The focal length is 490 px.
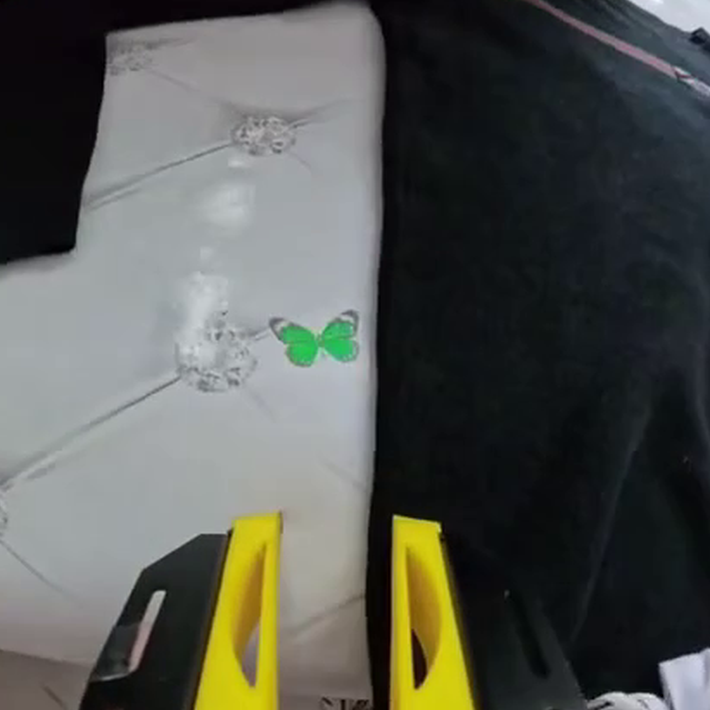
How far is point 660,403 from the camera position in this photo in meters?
0.18

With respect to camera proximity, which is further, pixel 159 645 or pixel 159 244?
pixel 159 244

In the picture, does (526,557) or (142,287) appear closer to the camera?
(526,557)

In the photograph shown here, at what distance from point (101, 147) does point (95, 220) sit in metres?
0.05

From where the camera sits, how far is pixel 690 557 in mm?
159

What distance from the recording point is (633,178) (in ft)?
0.81

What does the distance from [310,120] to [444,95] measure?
0.232 feet

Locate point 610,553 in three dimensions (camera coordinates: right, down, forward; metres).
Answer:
(0.096, 0.066, 0.153)

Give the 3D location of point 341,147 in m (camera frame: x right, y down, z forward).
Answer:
(-0.006, -0.098, 0.224)

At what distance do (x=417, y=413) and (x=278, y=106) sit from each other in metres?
0.17

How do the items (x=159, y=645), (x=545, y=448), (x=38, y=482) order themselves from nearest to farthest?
(x=159, y=645) < (x=38, y=482) < (x=545, y=448)

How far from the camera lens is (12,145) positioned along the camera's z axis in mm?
191

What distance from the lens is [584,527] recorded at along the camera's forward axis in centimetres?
14.6

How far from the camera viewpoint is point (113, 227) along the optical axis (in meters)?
0.19

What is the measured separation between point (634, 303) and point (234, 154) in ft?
0.62

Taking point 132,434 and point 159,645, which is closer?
point 159,645

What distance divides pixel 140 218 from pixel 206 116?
0.07 meters

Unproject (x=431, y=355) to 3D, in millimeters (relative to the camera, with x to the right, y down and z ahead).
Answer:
(27, -1, 177)

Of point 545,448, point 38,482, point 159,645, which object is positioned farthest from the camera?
point 545,448

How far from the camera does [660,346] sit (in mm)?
199

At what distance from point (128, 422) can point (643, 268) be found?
0.23 metres

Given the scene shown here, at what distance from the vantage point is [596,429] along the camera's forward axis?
0.560ft

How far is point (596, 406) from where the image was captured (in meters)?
0.18
